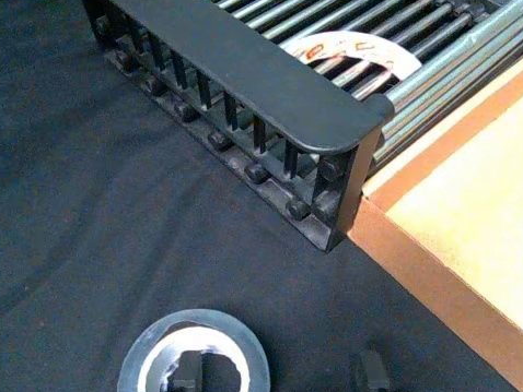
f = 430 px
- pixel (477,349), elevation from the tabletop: 0.0 cm.
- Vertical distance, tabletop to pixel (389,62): 1.7 cm.
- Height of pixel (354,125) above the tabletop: 8.7 cm.
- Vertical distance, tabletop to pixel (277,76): 8.7 cm.
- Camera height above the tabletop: 19.5 cm.
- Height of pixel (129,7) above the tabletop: 8.6 cm.
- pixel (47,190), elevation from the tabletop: 0.0 cm.
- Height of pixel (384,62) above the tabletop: 1.6 cm.
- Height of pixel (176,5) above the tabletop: 8.7 cm.
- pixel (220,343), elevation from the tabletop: 1.8 cm.
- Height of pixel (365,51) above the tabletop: 1.8 cm.
